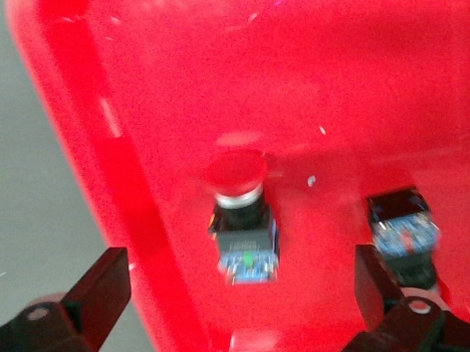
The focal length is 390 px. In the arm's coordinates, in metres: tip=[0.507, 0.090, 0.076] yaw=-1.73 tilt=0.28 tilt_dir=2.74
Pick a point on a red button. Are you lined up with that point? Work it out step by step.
Red button: at (237, 171)
Going straight down, the gripper lands at: (256, 199)
Error right in the picture ≈ -0.013 m
Error up in the picture ≈ 0.005 m
Picture right, in the arm's axes = (cos(yaw), sin(yaw)) = (cos(-1.73), sin(-1.73)) = (-0.159, -0.987)
Picture up, in the arm's axes = (-sin(yaw), cos(yaw)) = (0.987, -0.159)
Move = error right × picture right + error up × picture up = -0.013 × (-0.159, -0.987) + 0.005 × (0.987, -0.159) = (0.007, 0.012) m
New position = tip + move = (0.507, 0.090) + (0.007, 0.012) = (0.514, 0.102) m
Length of the move = √(0.007² + 0.012²) = 0.014 m
Lined up (within 0.02 m)? 0.014 < 0.02, so yes
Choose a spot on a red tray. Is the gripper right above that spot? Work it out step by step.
Red tray: at (378, 36)
Going straight down, the gripper lands at: (256, 199)
Error right in the picture ≈ 0.066 m
Error up in the picture ≈ 0.087 m
Picture right, in the arm's axes = (cos(yaw), sin(yaw)) = (cos(-1.73), sin(-1.73)) = (-0.159, -0.987)
Picture up, in the arm's axes = (-sin(yaw), cos(yaw)) = (0.987, -0.159)
Move = error right × picture right + error up × picture up = 0.066 × (-0.159, -0.987) + 0.087 × (0.987, -0.159) = (0.075, -0.079) m
New position = tip + move = (0.507, 0.090) + (0.075, -0.079) = (0.582, 0.011) m
Length of the move = √(0.075² + (-0.079)²) = 0.109 m
Lined up (within 0.02 m)? 0.109 ≥ 0.02, so no
